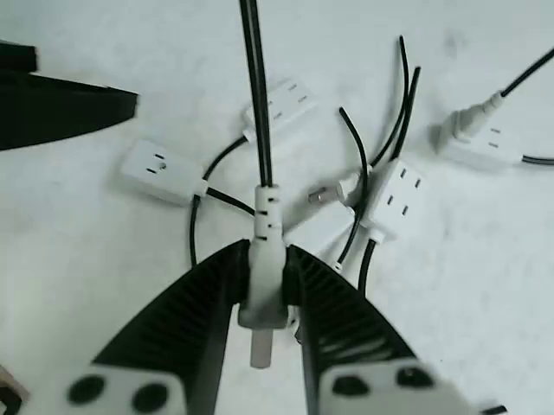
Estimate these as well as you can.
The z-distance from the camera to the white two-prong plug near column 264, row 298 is 126 mm.
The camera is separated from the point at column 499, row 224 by 271 mm.
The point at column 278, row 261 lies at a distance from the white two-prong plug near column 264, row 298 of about 13 mm.
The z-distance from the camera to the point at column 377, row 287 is 254 mm.
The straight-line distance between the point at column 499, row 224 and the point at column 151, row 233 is 238 mm.
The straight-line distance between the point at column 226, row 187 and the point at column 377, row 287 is 124 mm.
